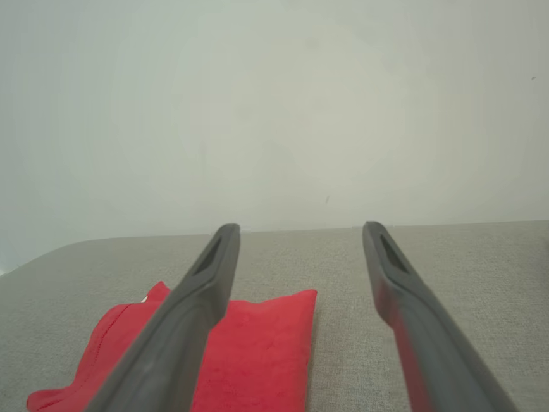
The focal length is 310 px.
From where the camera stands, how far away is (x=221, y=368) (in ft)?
0.727

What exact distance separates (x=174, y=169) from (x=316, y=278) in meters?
0.521

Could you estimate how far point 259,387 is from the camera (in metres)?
0.208

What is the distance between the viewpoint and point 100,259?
21.93 inches

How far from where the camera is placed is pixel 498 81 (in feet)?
1.633

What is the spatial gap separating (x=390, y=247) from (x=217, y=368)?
7.22 inches

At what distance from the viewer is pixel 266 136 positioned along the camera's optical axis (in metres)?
0.666

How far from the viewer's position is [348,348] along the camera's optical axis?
254 millimetres

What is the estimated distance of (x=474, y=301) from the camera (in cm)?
27.6

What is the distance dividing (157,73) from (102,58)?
0.455 feet

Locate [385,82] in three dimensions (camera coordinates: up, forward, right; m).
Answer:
(0.225, 0.560, 0.202)

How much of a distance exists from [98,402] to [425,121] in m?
0.618

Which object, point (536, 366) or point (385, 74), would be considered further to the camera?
point (385, 74)

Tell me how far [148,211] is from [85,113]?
10.52 inches

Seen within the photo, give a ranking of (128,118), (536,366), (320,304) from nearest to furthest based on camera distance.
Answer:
(536,366), (320,304), (128,118)

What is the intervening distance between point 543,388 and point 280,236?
14.87 inches

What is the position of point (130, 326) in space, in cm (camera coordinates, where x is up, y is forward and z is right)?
(-11.3, 30.1, -13.5)

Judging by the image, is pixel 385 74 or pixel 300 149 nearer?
pixel 385 74

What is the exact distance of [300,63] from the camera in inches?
23.64

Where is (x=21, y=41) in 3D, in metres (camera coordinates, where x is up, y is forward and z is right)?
(0.382, 0.789, -0.587)

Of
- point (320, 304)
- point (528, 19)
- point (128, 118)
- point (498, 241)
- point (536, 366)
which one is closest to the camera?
point (536, 366)

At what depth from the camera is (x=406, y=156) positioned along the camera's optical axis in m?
0.585

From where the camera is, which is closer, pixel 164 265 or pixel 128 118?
pixel 164 265
